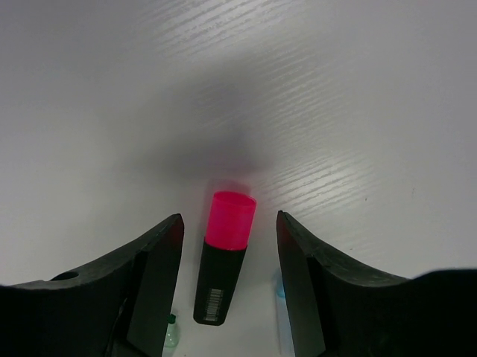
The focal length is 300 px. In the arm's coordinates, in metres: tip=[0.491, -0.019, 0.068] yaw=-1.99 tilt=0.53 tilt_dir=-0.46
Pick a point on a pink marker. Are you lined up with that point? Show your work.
Pink marker: at (232, 210)
Spot straight below the gripper: (230, 200)
Offset right in the image ≈ 0.001 m
Offset up in the image ≈ -0.005 m
Image right, in the arm's axes = (cos(yaw), sin(yaw)) = (cos(-1.99), sin(-1.99)) = (-0.407, -0.913)
Image up, in the arm's axes = (-sin(yaw), cos(yaw)) = (0.913, -0.407)
Move = offset right × image right + offset up × image up = 0.001 × (-0.407, -0.913) + (-0.005) × (0.913, -0.407) = (-0.005, 0.001) m
Target = tip + move = (0.491, -0.019) + (-0.005, 0.001) = (0.486, -0.018) m
Length of the move = √((-0.005)² + 0.001²) = 0.005 m
Lined up (within 0.02 m)? 0.005 < 0.02, so yes
